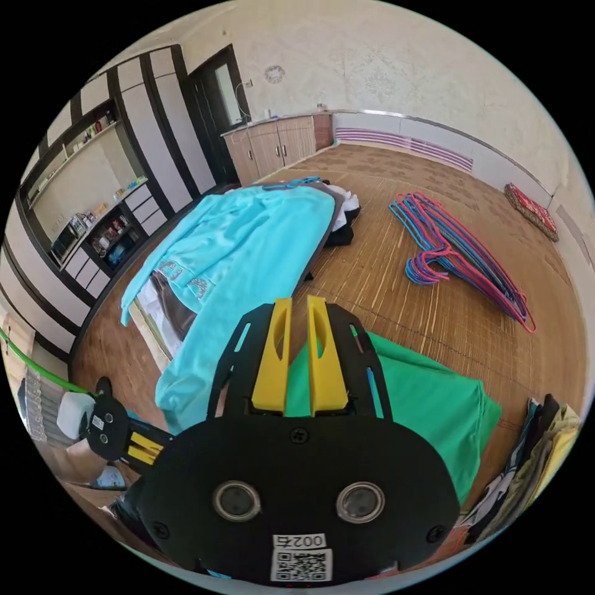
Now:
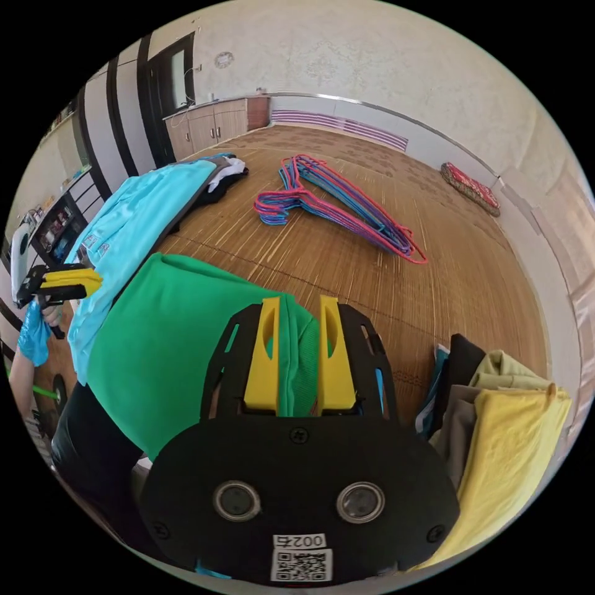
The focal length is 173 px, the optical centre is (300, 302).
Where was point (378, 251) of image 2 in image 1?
[500, 314]
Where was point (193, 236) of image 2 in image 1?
[337, 290]
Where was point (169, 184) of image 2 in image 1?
[289, 216]
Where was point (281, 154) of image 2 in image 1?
[373, 181]
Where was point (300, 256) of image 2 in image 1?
[454, 326]
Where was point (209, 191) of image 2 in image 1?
[334, 229]
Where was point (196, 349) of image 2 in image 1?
hidden
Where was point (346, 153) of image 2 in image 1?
[430, 181]
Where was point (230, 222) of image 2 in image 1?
[375, 276]
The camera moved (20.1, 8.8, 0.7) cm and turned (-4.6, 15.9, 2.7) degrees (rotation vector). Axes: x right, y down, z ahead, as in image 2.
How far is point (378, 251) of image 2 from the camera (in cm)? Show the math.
Match in image 1: (500, 314)
Lens distortion: too large to triangulate
Depth ≈ 33.0 cm
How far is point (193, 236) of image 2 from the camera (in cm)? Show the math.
Match in image 1: (337, 290)
Lens distortion: too large to triangulate
Depth ≈ 30.5 cm
